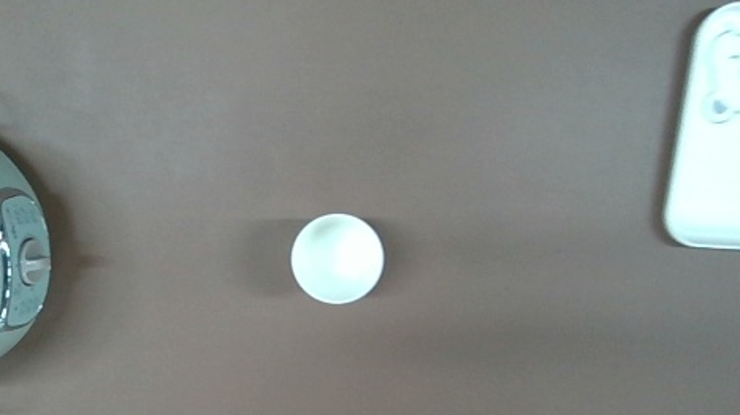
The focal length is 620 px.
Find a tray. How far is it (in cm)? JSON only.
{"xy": [736, 162], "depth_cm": 57.7}
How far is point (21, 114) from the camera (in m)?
0.587
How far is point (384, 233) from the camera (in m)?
0.602
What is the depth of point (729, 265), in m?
0.599
